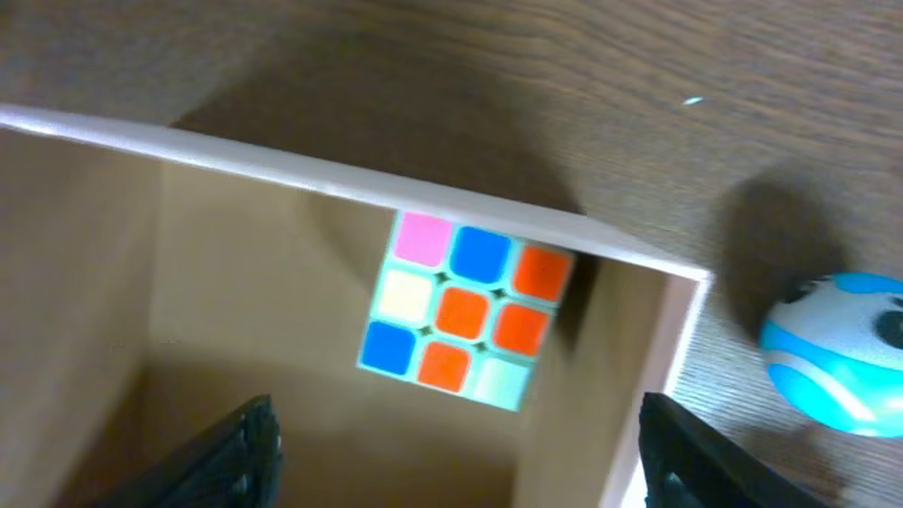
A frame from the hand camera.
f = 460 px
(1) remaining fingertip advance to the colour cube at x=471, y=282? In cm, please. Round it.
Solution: 5
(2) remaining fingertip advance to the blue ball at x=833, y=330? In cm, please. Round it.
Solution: 6
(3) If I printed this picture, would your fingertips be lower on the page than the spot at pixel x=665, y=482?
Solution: no
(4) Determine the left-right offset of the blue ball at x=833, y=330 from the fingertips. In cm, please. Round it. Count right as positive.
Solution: 13
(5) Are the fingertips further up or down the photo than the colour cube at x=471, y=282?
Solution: down
